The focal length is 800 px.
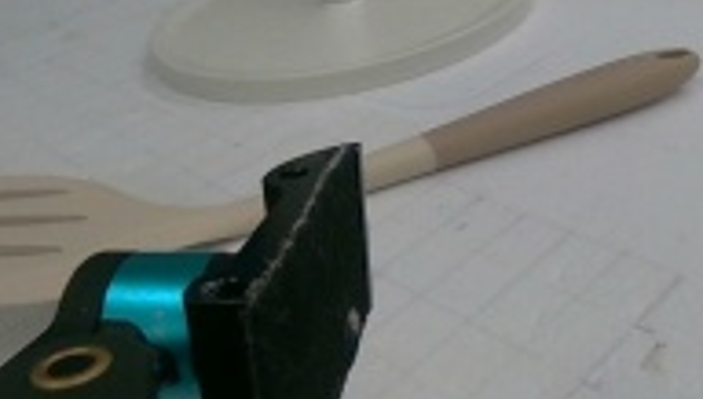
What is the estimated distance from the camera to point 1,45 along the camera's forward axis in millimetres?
528

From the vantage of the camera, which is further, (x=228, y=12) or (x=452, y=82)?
(x=228, y=12)

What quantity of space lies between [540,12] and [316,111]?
13.3 centimetres

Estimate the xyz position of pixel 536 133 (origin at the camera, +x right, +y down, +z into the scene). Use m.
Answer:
(0.068, -0.024, 0.286)

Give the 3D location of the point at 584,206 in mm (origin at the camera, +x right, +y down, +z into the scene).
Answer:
(75, 3, 251)

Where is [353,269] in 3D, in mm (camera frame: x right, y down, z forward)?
(1, 9, 103)

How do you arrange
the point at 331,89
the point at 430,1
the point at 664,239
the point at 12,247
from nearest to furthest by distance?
the point at 664,239 → the point at 12,247 → the point at 331,89 → the point at 430,1

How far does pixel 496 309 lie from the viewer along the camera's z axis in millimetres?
220

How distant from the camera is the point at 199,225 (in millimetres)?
282

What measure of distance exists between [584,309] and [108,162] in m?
0.220

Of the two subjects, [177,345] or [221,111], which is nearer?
[177,345]

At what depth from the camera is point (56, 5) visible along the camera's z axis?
582mm

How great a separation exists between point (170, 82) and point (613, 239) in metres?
0.253

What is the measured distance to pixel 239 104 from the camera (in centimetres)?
37.8

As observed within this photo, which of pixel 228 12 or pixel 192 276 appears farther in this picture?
pixel 228 12

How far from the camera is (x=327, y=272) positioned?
91 mm

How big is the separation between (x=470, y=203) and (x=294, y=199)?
183 mm

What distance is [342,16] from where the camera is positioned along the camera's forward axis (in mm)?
421

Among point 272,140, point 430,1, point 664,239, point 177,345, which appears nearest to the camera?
point 177,345

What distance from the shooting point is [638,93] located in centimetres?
28.7

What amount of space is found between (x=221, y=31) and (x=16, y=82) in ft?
0.371

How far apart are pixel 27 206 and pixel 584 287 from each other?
0.176m

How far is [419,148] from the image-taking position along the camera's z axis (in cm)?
28.6
